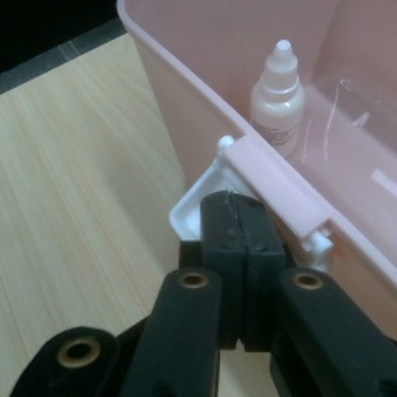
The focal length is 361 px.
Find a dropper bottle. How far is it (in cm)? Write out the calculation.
Location: (276, 95)
Opposite edges: (251, 89), (304, 102)
Size in pixels = √((304 − 251)² + (102 − 89)²) = 55 px
Actual size ≈ 3.0 cm
Distance = focal length × actual size / size in pixels = 361 × 3.0 / 55 = 19.7 cm
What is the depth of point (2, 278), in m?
0.224
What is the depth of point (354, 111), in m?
0.254
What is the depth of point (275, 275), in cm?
7.2
